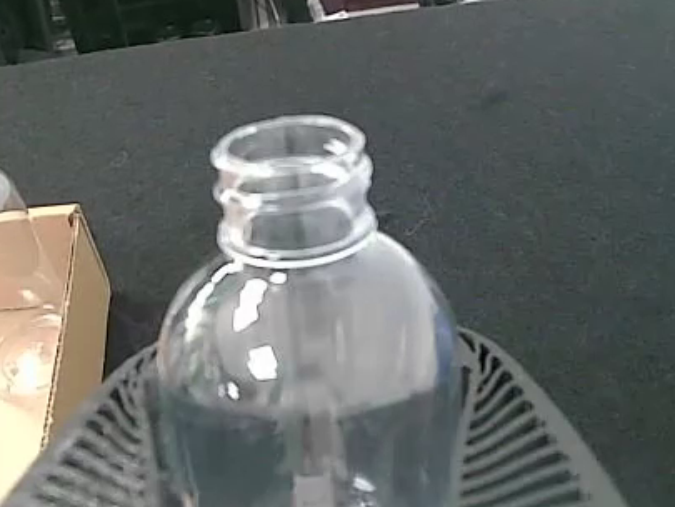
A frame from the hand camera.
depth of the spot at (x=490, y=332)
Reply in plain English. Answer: Roughly 29.1cm from the viewpoint.
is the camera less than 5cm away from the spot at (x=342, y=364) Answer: Nope
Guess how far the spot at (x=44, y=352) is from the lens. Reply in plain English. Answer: Roughly 28.2cm from the viewpoint.
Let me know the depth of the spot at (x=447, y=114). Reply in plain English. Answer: 37.7cm from the camera.
